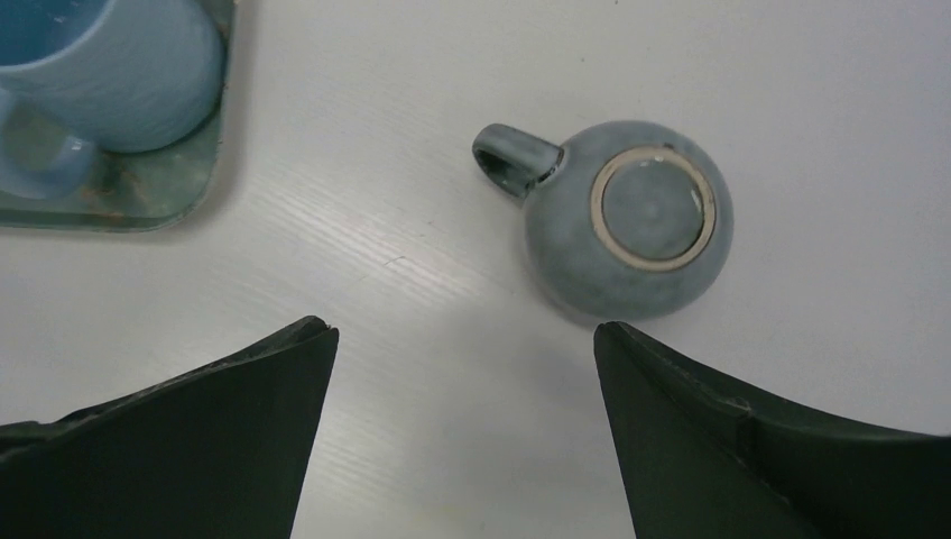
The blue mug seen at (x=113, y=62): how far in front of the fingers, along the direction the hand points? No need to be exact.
12 centimetres.
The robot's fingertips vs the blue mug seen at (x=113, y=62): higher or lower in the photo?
Lower.
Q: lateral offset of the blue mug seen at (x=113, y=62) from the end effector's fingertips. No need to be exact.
Left: 15 centimetres.
